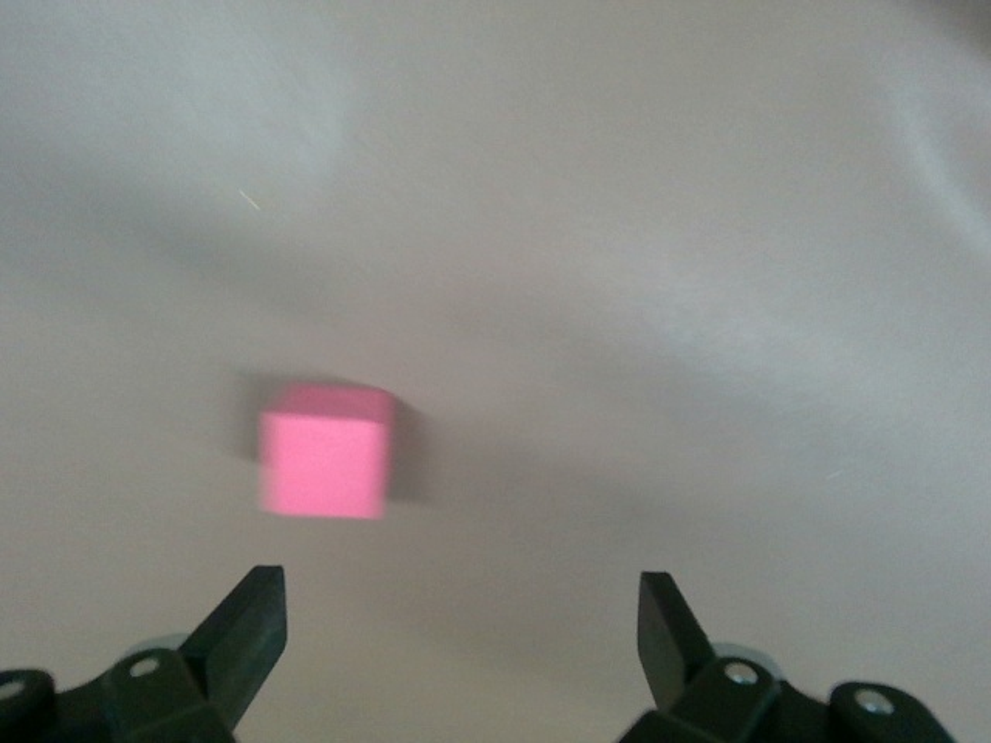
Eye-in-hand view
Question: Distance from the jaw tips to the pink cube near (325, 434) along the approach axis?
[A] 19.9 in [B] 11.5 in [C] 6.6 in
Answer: [C]

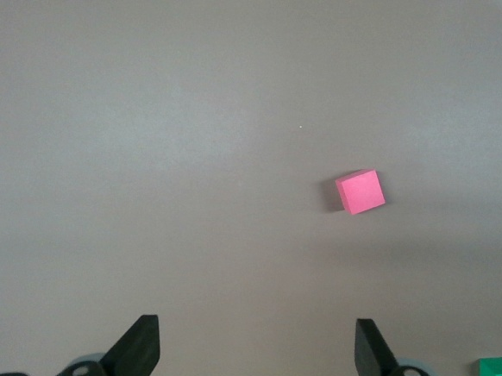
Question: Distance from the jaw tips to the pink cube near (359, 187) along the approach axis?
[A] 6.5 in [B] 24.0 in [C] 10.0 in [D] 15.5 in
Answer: [D]

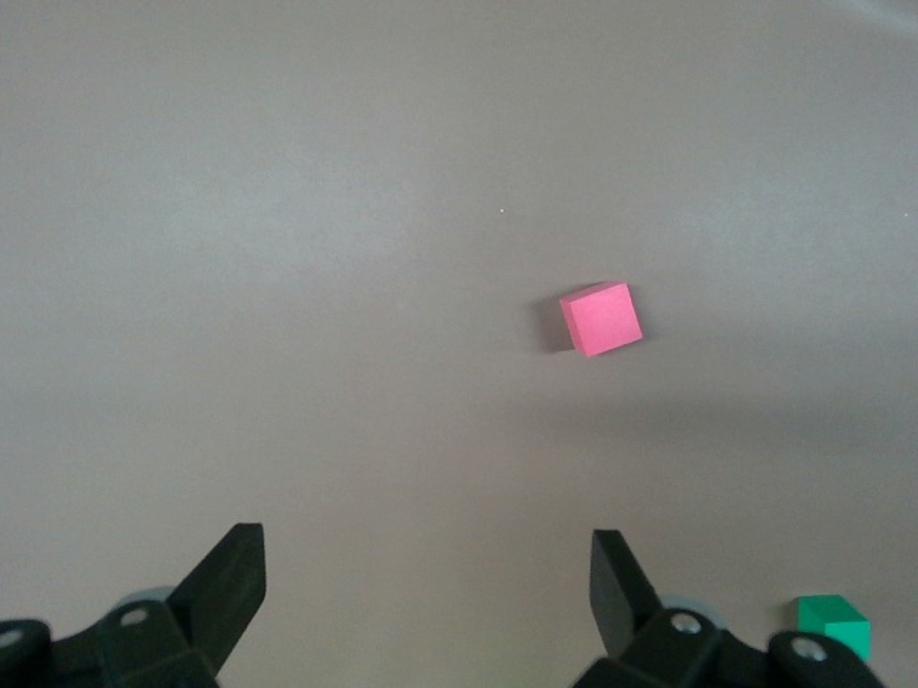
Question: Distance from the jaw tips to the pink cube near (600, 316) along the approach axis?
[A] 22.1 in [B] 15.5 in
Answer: [B]

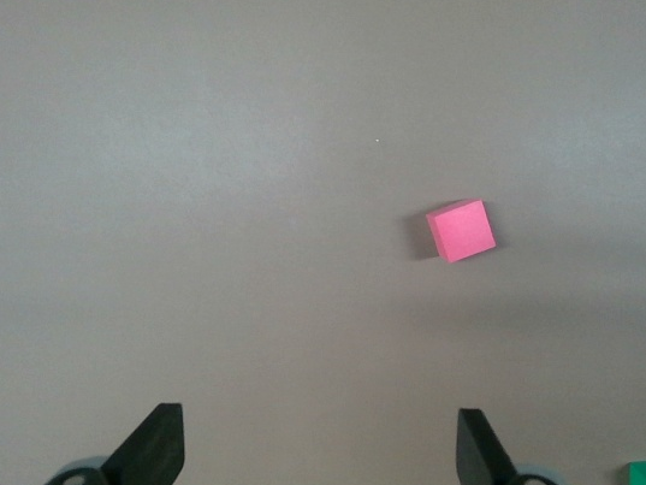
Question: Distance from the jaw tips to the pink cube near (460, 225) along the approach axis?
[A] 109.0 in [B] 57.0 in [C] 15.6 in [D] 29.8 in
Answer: [C]

